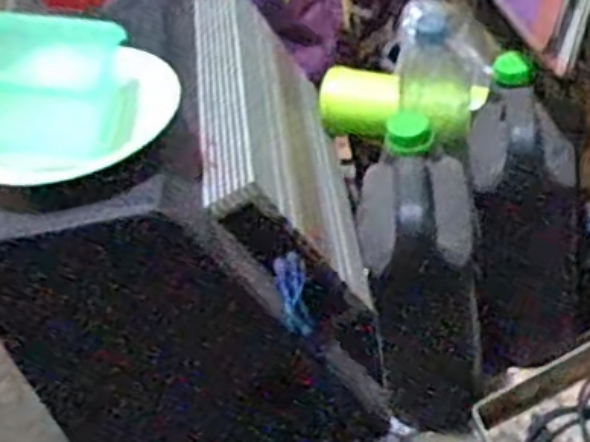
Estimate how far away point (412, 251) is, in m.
0.905
